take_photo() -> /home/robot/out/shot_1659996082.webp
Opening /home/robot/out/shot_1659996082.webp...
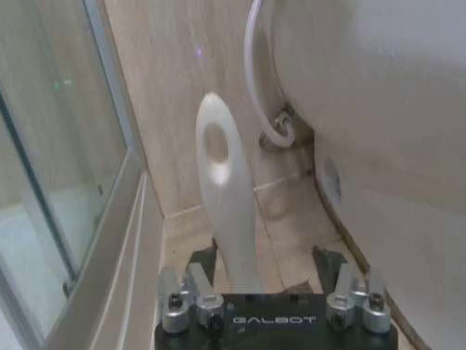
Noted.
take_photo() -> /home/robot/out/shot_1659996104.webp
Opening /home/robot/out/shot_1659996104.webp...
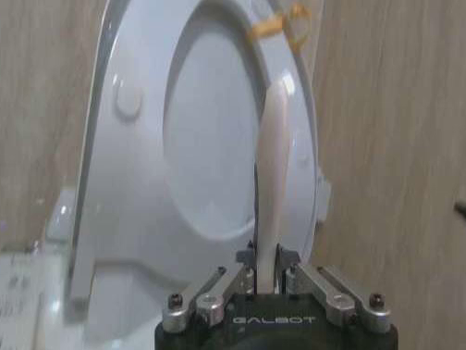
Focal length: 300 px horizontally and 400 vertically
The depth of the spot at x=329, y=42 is 968 millimetres.
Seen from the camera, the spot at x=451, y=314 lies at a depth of 593 millimetres.
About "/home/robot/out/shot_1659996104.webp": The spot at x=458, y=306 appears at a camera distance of 585 millimetres.
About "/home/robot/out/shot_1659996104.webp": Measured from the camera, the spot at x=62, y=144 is 655 millimetres away.
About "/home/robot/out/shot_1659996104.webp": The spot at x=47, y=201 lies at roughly 648 millimetres from the camera.
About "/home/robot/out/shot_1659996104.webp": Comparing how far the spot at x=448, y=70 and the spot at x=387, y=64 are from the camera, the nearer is the spot at x=448, y=70.
